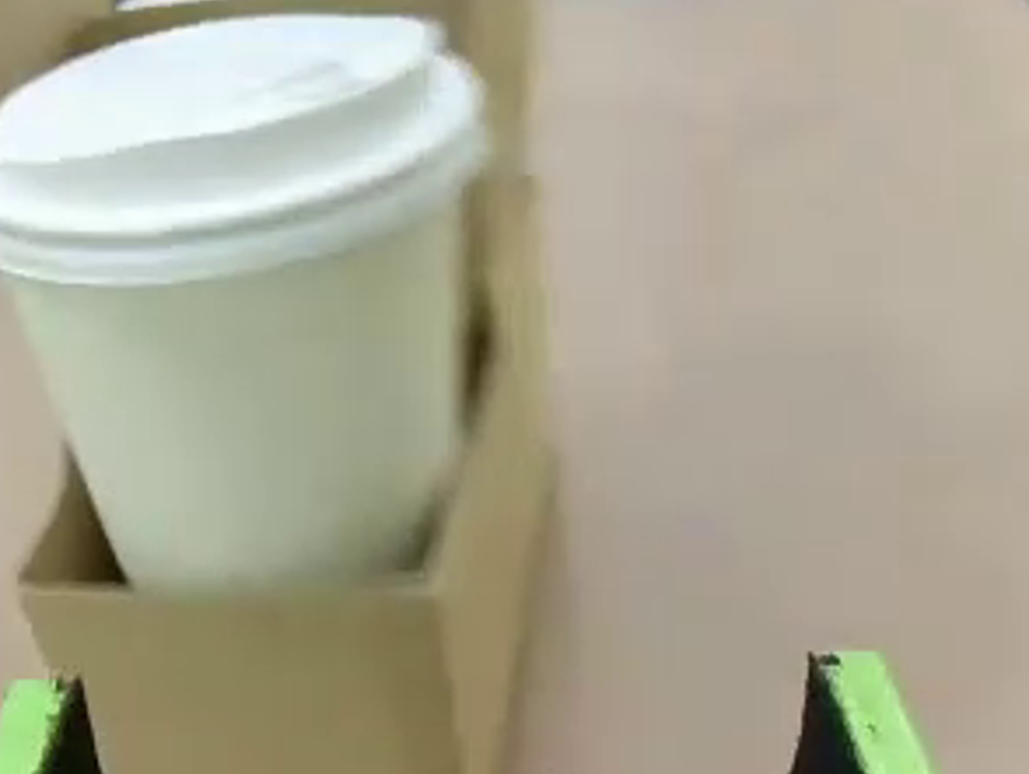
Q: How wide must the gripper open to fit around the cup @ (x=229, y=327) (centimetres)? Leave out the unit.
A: 7.4
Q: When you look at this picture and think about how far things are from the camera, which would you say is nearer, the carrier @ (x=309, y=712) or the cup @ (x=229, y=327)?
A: cup
